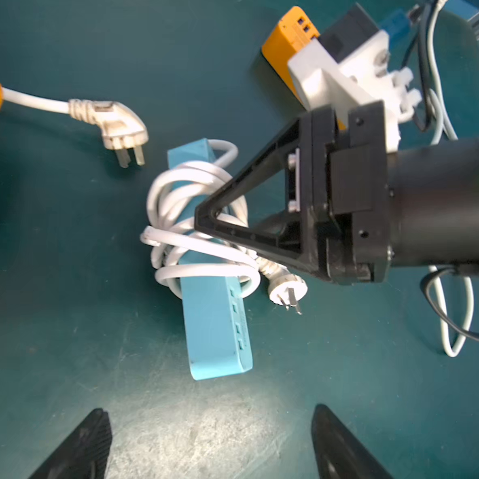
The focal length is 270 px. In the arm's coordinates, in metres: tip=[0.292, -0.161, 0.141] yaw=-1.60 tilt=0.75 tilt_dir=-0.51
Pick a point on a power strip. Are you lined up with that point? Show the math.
Power strip: at (216, 329)
Spot straight below the gripper: (142, 354)
Gap right in the image ≈ 0.025 m
Gap up in the image ≈ 0.022 m
Image right, in the arm's axes = (cos(yaw), sin(yaw)) = (cos(-1.60), sin(-1.60)) = (-0.029, -1.000)
Image up, in the arm's axes = (-sin(yaw), cos(yaw)) = (1.000, -0.029)
Move = gap right · image right + gap up · image up = 0.025 · (-0.029, -1.000) + 0.022 · (1.000, -0.029) = (0.021, -0.026) m
New position = tip + move = (0.292, -0.161) + (0.021, -0.026) = (0.313, -0.187) m
Length of the move = √(0.021² + (-0.026)²) = 0.033 m
Lined up (within 0.02 m)? 0.033 ≥ 0.02, so no
